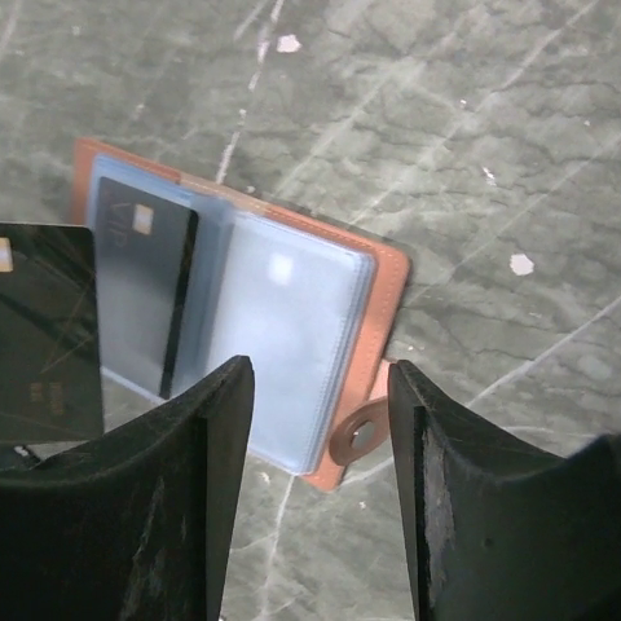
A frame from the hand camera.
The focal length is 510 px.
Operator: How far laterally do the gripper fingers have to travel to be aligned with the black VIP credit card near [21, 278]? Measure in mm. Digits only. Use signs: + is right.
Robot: -95
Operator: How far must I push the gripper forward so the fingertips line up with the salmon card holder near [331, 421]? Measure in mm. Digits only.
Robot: 8
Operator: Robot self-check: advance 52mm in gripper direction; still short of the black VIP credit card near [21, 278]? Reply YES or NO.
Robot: NO
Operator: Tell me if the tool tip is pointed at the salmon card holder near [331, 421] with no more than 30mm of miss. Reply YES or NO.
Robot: NO
